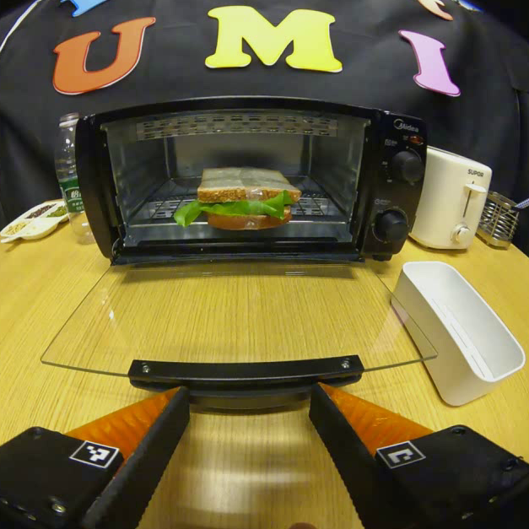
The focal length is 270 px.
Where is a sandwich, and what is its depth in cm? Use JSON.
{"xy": [247, 197], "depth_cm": 23.1}
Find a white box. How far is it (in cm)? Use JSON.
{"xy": [457, 325], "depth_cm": 19.5}
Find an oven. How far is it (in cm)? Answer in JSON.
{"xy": [345, 150], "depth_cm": 24.1}
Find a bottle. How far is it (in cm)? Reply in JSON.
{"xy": [64, 146], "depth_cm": 24.5}
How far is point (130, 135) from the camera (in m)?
0.222
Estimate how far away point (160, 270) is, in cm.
28.0
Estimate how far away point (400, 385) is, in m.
0.160
